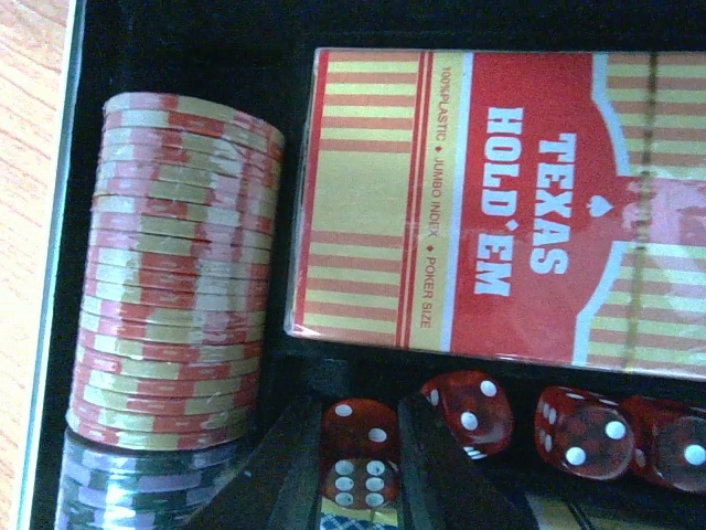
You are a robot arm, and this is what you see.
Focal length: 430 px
Question: fingertips to the red die near (670, 430) under 1.7 inches?
Answer: No

